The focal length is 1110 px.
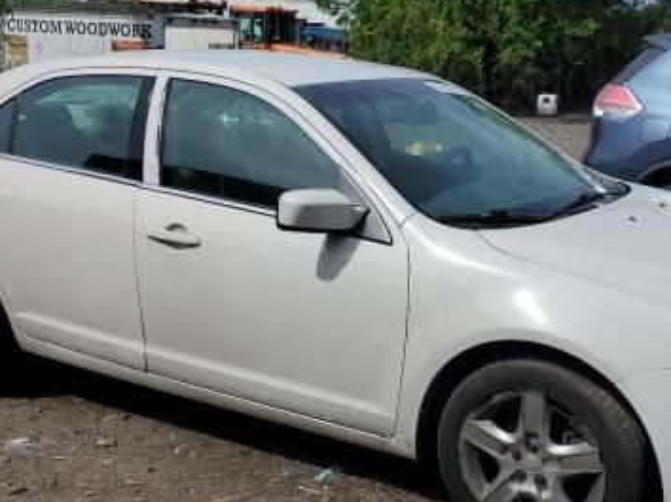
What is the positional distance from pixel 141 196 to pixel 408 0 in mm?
23708

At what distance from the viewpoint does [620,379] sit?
3.42 meters

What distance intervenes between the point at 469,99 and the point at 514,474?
2038mm

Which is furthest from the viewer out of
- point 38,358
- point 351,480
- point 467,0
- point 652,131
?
point 467,0

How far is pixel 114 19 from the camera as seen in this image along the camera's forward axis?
3736 cm

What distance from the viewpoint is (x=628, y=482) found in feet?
11.3

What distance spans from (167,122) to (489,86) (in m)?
24.5

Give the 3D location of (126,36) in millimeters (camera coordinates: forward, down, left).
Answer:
(36603, -6844, 6683)

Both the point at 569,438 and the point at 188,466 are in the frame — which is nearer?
the point at 569,438

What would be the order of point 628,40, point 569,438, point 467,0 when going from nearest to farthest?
point 569,438 < point 467,0 < point 628,40

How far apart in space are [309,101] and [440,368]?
47.2 inches

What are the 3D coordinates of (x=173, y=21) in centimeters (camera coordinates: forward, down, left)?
(3147, -632, 445)

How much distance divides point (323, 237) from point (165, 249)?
74 centimetres

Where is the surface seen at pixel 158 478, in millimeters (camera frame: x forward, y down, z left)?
(4486, 914, 710)

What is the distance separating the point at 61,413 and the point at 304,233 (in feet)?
5.95

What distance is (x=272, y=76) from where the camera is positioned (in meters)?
4.49

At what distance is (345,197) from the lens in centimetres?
396

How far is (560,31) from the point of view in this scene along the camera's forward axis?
27.9 metres

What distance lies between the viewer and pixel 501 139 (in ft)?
15.7

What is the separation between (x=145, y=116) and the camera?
184 inches

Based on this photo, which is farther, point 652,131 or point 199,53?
point 652,131

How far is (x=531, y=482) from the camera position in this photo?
3656 millimetres

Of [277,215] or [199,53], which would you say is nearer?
[277,215]
